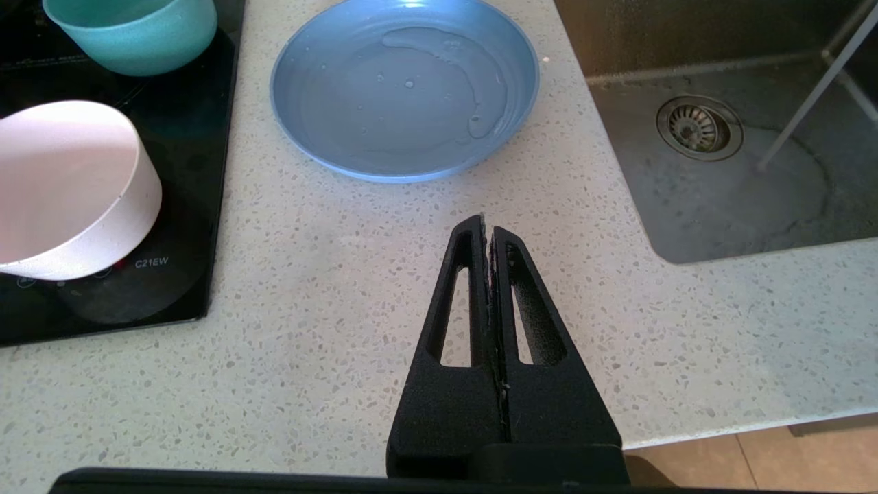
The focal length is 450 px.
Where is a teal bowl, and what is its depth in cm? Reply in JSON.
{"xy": [141, 36], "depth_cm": 33.7}
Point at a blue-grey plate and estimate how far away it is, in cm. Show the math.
Pixel: (407, 74)
Edge pixels: (270, 91), (537, 91)
Apparent span = 537 - 270 = 267 px
Real span ≈ 20.2 cm
Distance from the camera = focal length * real span / apparent span = 450 * 20.2 / 267 = 34.0 cm
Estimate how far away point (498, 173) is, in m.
0.33
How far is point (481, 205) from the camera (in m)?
0.32
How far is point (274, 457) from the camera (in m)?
0.25
